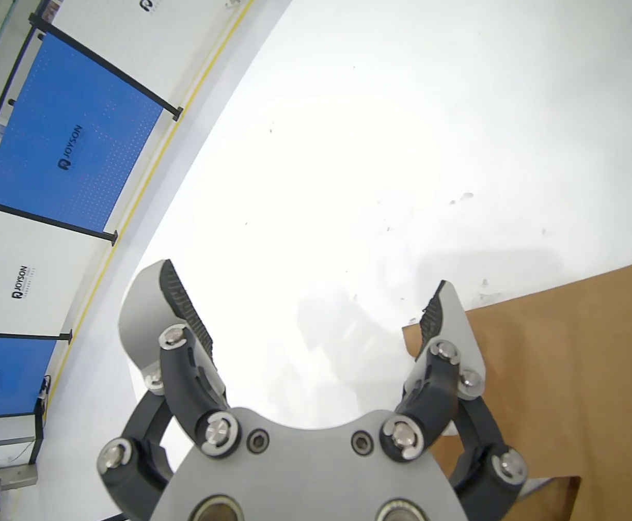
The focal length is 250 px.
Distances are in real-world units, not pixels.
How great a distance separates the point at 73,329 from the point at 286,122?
11.482 ft

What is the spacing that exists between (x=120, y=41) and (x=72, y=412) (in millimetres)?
3121

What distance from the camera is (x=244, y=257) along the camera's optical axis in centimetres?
24.7

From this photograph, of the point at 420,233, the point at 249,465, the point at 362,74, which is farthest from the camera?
the point at 362,74

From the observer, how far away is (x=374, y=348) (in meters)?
0.16

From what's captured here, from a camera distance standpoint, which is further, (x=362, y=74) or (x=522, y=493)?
(x=362, y=74)

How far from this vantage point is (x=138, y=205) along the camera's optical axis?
219.7 cm

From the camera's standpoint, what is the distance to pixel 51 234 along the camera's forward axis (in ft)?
6.53

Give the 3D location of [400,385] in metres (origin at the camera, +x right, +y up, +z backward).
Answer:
(0.050, -0.074, -0.143)

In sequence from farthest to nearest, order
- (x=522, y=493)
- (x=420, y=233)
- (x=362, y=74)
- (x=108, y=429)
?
1. (x=108, y=429)
2. (x=362, y=74)
3. (x=420, y=233)
4. (x=522, y=493)

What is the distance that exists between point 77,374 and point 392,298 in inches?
123.06

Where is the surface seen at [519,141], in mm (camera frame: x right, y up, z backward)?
(119, 70, -143)

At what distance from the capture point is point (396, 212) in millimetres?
174

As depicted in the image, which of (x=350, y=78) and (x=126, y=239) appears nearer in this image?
(x=350, y=78)

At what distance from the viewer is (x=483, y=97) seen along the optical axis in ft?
0.53

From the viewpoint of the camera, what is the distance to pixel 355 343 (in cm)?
16.5

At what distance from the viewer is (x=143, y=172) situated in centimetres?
224.3

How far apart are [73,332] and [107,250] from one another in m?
1.02

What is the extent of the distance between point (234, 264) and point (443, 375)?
21.8 cm

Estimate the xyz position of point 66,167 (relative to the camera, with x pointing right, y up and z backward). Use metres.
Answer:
(-2.054, 0.779, -1.870)

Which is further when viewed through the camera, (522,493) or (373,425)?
(522,493)

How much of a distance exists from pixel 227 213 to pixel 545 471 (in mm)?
311

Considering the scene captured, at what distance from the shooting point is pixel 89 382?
1860 millimetres
